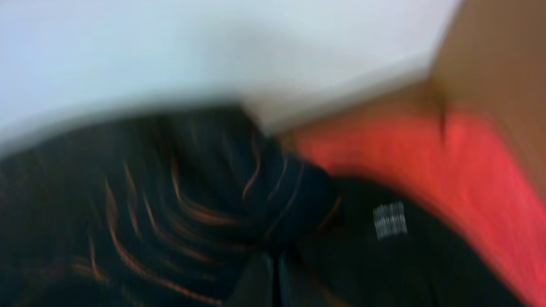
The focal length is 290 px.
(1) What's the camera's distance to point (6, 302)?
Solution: Somewhere near 45.6 cm.
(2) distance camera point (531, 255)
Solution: The depth is 41.1 cm.
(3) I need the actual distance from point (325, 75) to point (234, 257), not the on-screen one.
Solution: My estimate is 36.4 cm.
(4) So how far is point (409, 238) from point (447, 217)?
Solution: approx 7.2 cm
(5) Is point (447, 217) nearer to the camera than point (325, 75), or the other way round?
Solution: Going with point (447, 217).
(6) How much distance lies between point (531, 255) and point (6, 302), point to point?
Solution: ~79.4 cm
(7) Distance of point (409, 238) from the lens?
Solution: Somewhere near 42.9 cm.
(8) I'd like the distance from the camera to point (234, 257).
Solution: Looks like 46.1 cm.
